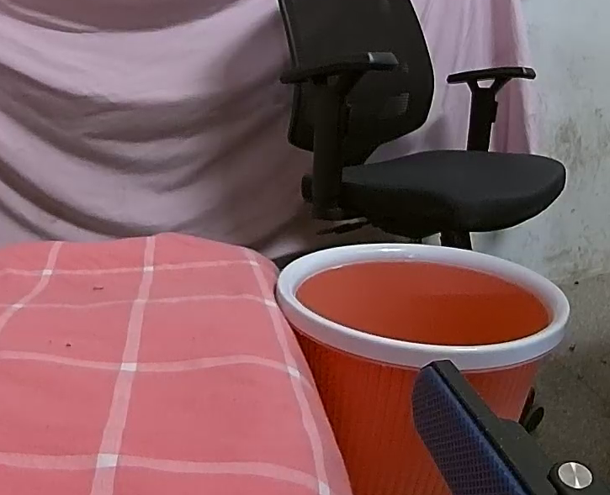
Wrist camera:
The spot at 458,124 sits 51.5 in from the camera.
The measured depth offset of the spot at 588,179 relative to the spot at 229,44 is 15.9 in.
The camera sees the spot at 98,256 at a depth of 19.6 in.
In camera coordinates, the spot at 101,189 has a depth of 44.9 in.
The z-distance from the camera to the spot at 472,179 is 32.9 in.
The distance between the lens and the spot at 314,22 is 38.1 in.
